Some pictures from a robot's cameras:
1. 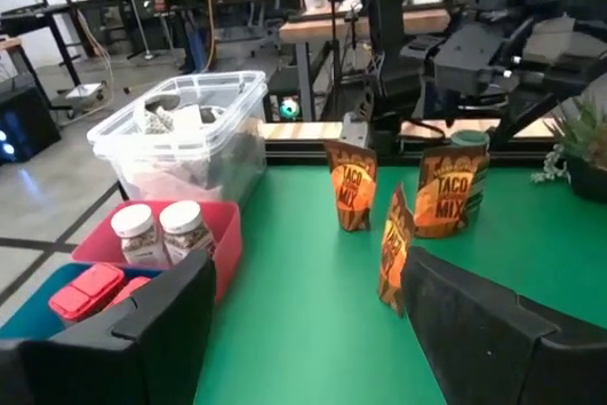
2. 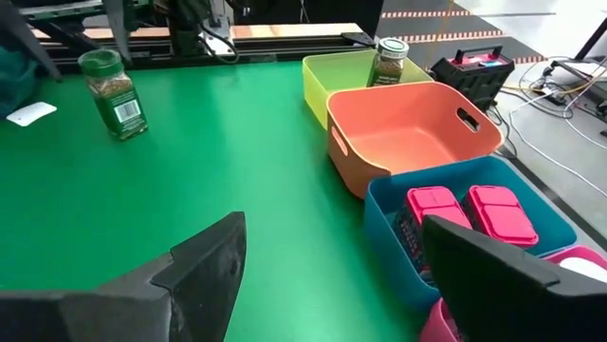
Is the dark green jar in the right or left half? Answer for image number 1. Right
